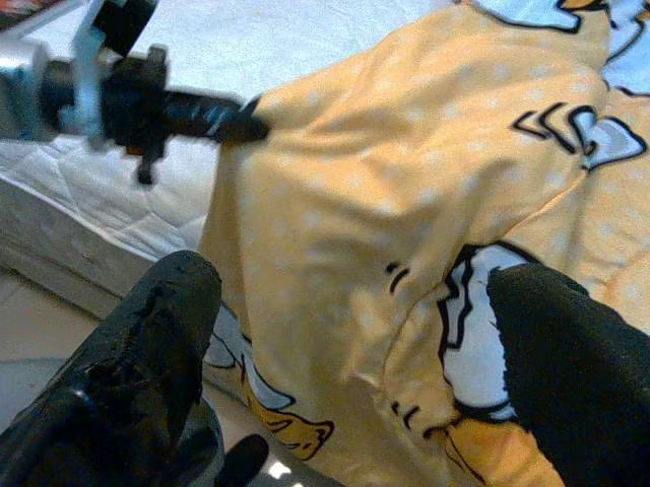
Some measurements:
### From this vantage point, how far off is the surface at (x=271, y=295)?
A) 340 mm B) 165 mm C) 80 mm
A) 340 mm

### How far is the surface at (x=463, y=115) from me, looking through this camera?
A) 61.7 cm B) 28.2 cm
B) 28.2 cm

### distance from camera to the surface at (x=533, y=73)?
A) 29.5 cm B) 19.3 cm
A) 29.5 cm

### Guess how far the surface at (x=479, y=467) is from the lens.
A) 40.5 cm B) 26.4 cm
B) 26.4 cm

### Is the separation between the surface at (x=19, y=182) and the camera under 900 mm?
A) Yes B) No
A) Yes

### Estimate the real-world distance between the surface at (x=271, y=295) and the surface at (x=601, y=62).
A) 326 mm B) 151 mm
A) 326 mm

